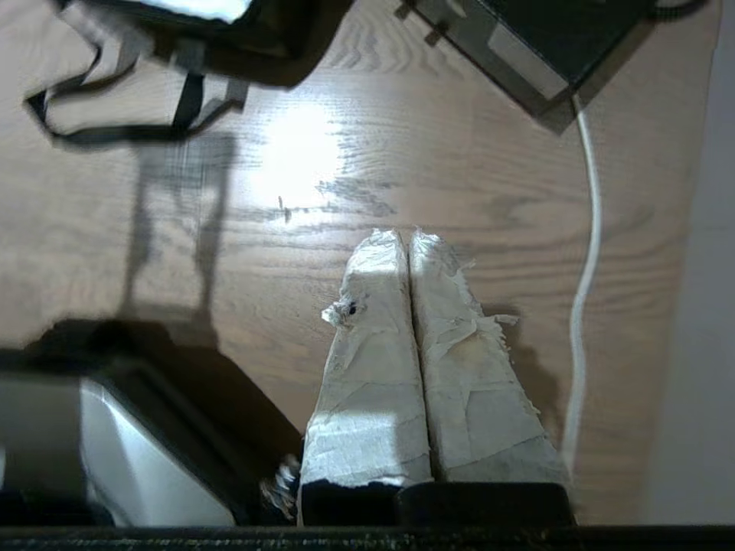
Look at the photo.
Looking at this photo, what's the depth of pixel 527,175?
[A] 617mm
[B] 307mm
A
How far is pixel 213,187 from pixel 213,304?
[A] 149mm
[B] 288mm
A
For this image, determine the depth of pixel 79,39.
[A] 603mm
[B] 371mm
A
Guess how far pixel 213,187 is from the lens.
[A] 378mm
[B] 619mm
[C] 1013mm
[D] 1659mm
B
Can you measure pixel 640,376 to pixel 686,102?
[A] 160mm
[B] 350mm
B
